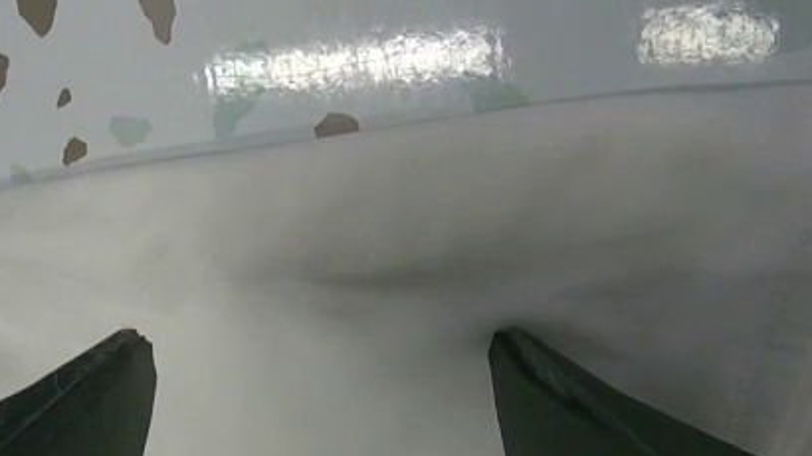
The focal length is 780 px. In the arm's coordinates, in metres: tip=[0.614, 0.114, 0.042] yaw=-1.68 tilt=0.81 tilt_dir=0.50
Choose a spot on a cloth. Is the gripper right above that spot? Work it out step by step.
Cloth: pixel (727, 248)
Spot straight below the gripper: (374, 312)
Gap right in the image ~ 0.066 m
Gap up in the image ~ 0.023 m
Image right, in the arm's axes = (cos(yaw), sin(yaw)) = (cos(-1.68), sin(-1.68)) = (-0.109, -0.994)
Image up, in the arm's axes = (-sin(yaw), cos(yaw)) = (0.994, -0.109)
Move = gap right * image right + gap up * image up = 0.066 * (-0.109, -0.994) + 0.023 * (0.994, -0.109) = (0.016, -0.068) m
Target = tip + move = (0.614, 0.114) + (0.016, -0.068) = (0.630, 0.046) m
Distance to move = sqrt(0.016**2 + (-0.068)**2) = 0.070 m
Lined up (within 0.02 m)? 0.070 >= 0.02, so no
